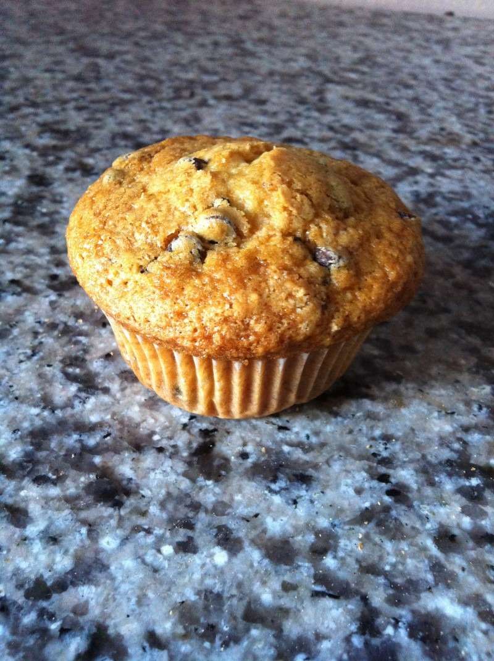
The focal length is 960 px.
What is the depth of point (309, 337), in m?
0.219
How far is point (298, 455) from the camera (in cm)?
24.0
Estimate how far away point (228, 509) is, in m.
0.227
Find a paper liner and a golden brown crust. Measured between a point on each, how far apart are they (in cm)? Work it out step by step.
Paper liner: pixel (233, 377), depth ≈ 23.3 cm
Golden brown crust: pixel (244, 247), depth ≈ 22.2 cm
Gap across the image ≈ 3.1 cm
Depth gap = 23.3 - 22.2 = 1.1 cm
Straight-line distance = √(gap across the image² + depth gap²) = √(3.1² + 1.1²) = 3.3 cm
